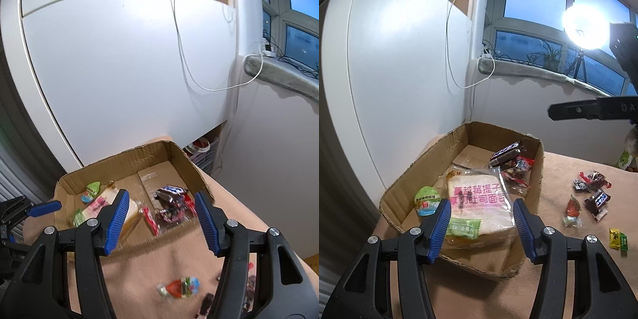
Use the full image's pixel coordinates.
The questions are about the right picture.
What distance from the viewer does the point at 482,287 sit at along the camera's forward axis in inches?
5.62

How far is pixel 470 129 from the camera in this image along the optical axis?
35.7cm

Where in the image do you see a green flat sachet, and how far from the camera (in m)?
(463,228), 0.163 m

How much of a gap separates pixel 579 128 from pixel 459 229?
870mm

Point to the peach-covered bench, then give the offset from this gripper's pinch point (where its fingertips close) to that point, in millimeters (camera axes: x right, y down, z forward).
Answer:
[571, 270], offset (139, 132, 23)

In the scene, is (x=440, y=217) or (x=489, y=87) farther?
(x=489, y=87)

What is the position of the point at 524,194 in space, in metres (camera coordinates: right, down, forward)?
(0.084, 0.063, 0.259)

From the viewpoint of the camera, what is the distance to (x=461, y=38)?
44.2 cm

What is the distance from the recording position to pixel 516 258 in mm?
143

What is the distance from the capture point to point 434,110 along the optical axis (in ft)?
1.333

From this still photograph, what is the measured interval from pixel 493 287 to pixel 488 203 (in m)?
0.119

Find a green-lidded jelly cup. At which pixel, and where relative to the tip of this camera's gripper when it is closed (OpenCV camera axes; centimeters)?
[426,200], offset (-8.2, 2.4, 8.1)

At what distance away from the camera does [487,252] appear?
182 millimetres

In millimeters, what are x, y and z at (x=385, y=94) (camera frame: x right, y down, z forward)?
(-163, -115, 210)

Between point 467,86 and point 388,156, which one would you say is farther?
point 467,86

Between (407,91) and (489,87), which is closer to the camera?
(407,91)

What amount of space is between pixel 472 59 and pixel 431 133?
464 millimetres

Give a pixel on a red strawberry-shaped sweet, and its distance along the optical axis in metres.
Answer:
[573, 210], 0.224 metres

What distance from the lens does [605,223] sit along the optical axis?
0.213 metres

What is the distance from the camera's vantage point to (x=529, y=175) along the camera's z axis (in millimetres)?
290

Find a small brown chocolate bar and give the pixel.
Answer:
(596, 200)

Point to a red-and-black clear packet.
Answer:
(592,181)

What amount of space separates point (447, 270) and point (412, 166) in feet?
0.522
